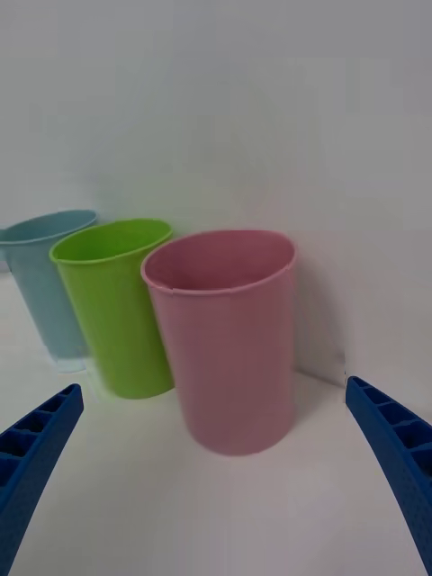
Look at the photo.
Question: How long is it, the pink bin located at (x=225, y=342)? Reply in plain English.
Answer: In real life, the pink bin located at (x=225, y=342) is about 10.3 in long.

Question: Let's figure out how wide the pink bin located at (x=225, y=342) is. Reply in plain English.
Answer: Measured across, the pink bin located at (x=225, y=342) comes to 5.4 in.

Question: Depth-wise, the light blue bin located at (x=49, y=279) or the pink bin located at (x=225, y=342): which comes first? Reply in plain English.
Answer: In the depth comparison of the light blue bin located at (x=49, y=279) and the pink bin located at (x=225, y=342), the closer one is the pink bin.

